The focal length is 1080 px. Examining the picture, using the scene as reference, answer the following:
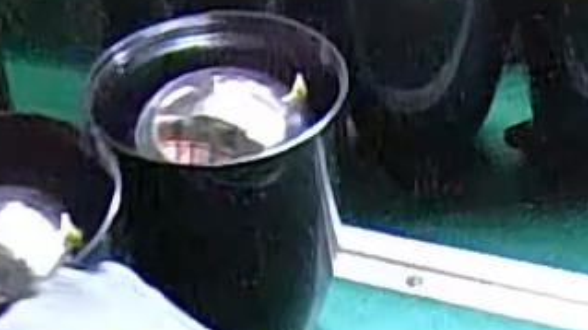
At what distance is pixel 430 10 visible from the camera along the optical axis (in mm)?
684

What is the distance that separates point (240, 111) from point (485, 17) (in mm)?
210

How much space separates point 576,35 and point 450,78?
0.296 ft

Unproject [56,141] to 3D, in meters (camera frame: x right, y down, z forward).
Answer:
(-0.109, -0.012, 0.510)

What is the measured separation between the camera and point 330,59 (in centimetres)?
58.0

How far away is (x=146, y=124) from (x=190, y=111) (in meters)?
0.029

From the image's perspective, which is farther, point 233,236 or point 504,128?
point 504,128

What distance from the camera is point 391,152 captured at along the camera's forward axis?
79.7 centimetres

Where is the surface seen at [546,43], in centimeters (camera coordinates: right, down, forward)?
(16.9, -8.1, 70.8)

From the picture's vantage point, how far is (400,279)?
68.2cm

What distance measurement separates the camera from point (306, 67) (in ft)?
1.933

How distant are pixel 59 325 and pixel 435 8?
46.9 cm

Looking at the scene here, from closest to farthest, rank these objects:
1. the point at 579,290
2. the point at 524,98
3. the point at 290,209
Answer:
the point at 290,209 < the point at 579,290 < the point at 524,98

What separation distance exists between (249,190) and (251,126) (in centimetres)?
6.5

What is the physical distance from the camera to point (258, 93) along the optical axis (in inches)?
22.24

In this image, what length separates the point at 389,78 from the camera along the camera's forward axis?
742 millimetres

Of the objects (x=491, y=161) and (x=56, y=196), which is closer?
(x=56, y=196)

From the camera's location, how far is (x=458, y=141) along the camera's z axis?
2.572 ft

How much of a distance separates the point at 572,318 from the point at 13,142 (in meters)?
0.351

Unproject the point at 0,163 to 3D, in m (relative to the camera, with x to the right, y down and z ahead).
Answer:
(-0.136, -0.002, 0.520)

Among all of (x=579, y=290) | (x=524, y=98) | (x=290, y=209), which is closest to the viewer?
(x=290, y=209)

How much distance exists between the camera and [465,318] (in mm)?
671

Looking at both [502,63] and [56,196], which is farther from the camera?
[502,63]
